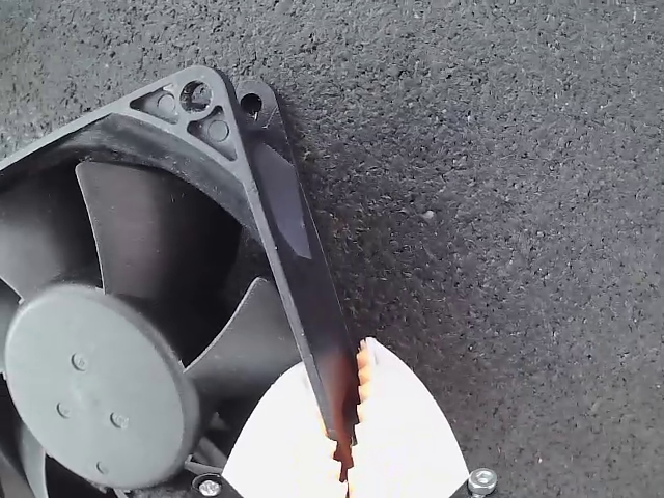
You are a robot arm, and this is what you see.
the point at (399,149) depth (from camera) (millimeters) = 116
distance from the point at (405,251) to the point at (399,149) (millimeters) = 22
depth reading for the point at (534,75) (millimeters) = 107
depth reading for the point at (405,251) (millimeters) = 122
the point at (464,416) z-depth (millimeters) = 128
the point at (534,75) to the point at (530,274) dist (millimeters) = 43
estimated depth of the point at (465,412) (millimeters) = 128
the point at (441,224) depth estimate (millimeters) = 119
